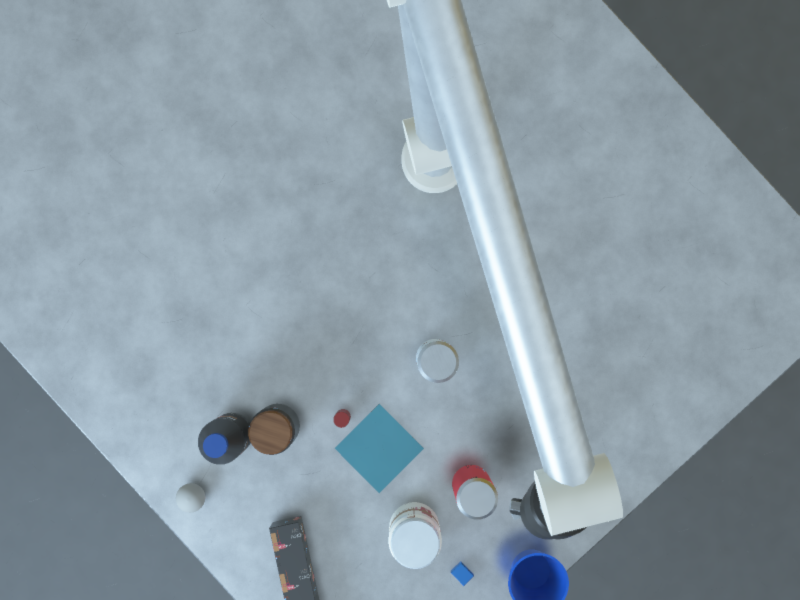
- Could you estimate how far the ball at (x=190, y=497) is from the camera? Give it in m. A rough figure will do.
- Approx. 1.6 metres
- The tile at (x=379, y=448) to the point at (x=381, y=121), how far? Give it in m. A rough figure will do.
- Approx. 0.5 metres
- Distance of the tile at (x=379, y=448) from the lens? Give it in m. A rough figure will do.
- Approx. 1.6 metres
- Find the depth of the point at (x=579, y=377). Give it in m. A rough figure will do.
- Approx. 1.6 metres
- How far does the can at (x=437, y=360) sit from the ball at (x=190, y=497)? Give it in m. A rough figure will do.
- Approx. 0.4 metres
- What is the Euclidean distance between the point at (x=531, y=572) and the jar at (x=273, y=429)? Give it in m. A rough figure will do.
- Approx. 0.4 metres
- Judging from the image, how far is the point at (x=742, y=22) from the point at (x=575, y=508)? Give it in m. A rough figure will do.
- Approx. 1.4 metres
